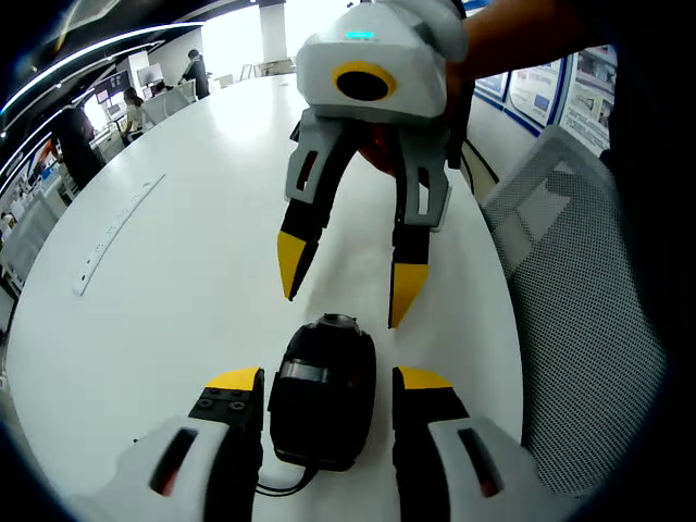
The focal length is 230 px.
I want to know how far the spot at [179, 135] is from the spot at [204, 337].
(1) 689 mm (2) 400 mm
(1) 689 mm
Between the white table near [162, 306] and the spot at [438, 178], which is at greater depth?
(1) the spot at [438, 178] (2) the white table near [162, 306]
(2) the white table near [162, 306]
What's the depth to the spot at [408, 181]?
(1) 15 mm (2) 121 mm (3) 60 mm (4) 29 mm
(2) 121 mm
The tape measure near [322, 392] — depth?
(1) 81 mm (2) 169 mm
(1) 81 mm
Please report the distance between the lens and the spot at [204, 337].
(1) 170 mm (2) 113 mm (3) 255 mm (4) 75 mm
(1) 170 mm
